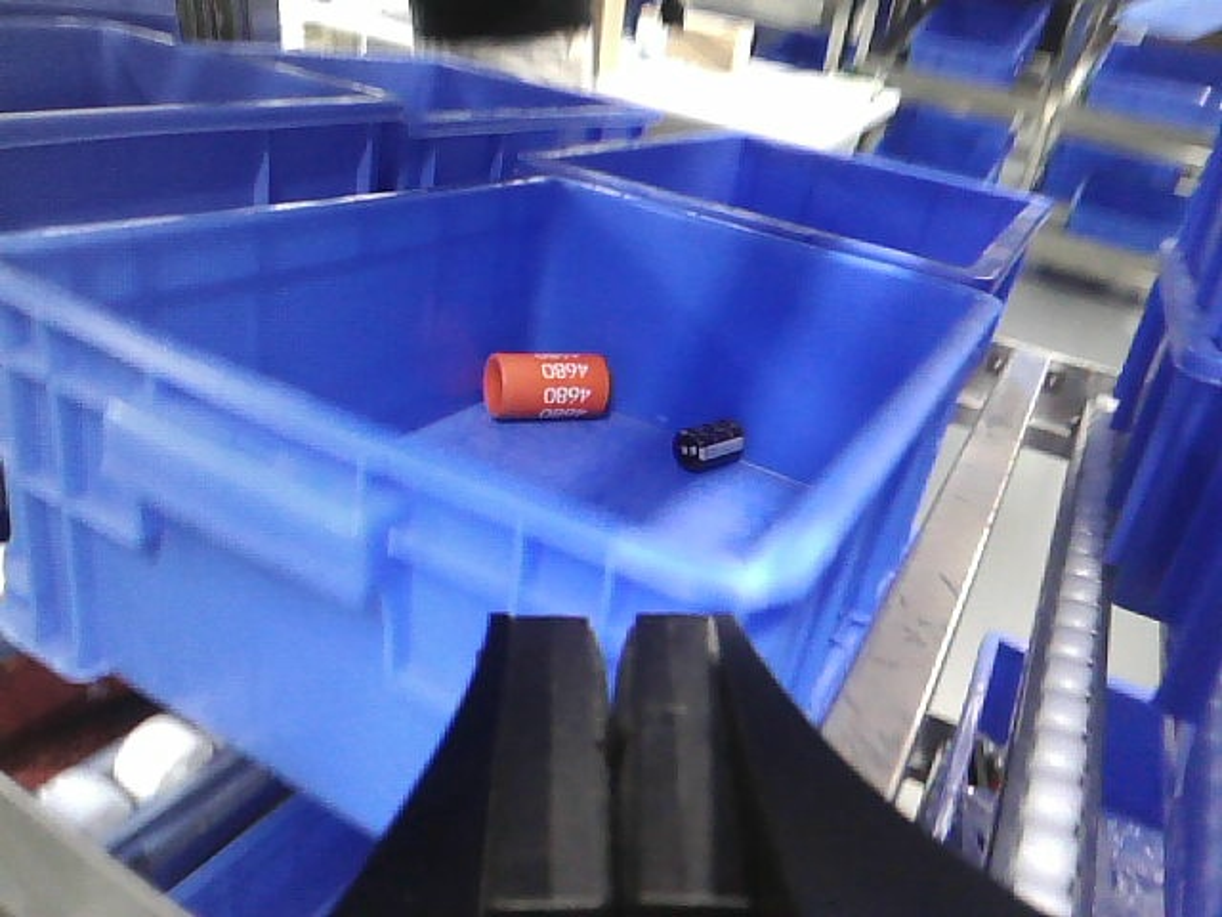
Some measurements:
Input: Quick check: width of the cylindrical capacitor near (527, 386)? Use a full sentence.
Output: The breadth of the cylindrical capacitor near (527, 386) is about 4 centimeters.
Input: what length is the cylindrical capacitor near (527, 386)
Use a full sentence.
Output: The longest side of the cylindrical capacitor near (527, 386) is approximately 9 centimeters.
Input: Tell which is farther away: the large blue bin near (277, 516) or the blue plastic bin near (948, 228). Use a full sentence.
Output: In this photo, of the large blue bin near (277, 516) and the blue plastic bin near (948, 228), the more distant one is the blue plastic bin.
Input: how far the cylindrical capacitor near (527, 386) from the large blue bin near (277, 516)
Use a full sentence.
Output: Between the cylindrical capacitor near (527, 386) and the large blue bin near (277, 516), the distance is 36 centimeters.
